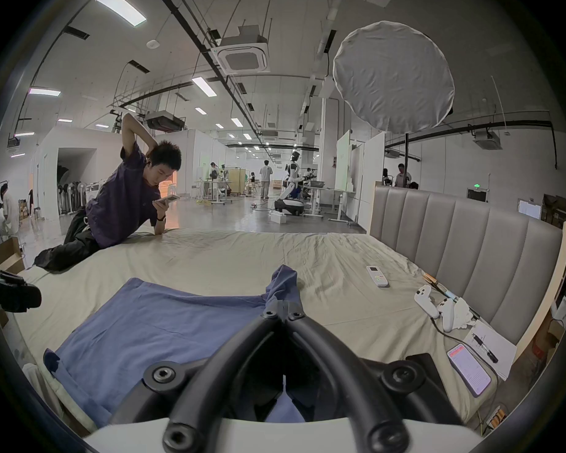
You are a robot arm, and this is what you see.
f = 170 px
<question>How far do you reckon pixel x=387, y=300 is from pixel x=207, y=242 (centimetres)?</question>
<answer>roughly 84.2 centimetres</answer>
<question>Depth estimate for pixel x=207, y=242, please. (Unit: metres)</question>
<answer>Approximately 0.854 metres.</answer>
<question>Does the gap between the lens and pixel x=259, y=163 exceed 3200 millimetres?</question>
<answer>yep</answer>
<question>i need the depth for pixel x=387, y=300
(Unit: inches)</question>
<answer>17.7 inches from the camera.</answer>
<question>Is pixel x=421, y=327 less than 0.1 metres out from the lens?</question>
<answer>nope</answer>
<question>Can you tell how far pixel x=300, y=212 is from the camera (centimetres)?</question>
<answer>Around 426.2 centimetres.</answer>
